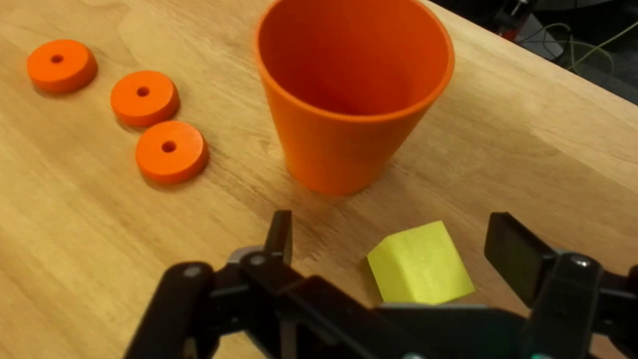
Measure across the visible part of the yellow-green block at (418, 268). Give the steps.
Physical size ≈ 4.1 cm
Opposite edges: (377, 284), (457, 253)
Apparent size = sqrt((457 - 377)^2 + (284 - 253)^2) = 86 px
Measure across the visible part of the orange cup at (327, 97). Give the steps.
Physical size ≈ 6.2 cm
Opposite edges: (266, 97), (437, 97)
Apparent size = 437 - 266 = 171 px
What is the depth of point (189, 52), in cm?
24.5
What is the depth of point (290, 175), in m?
0.208
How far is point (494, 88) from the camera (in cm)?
24.9
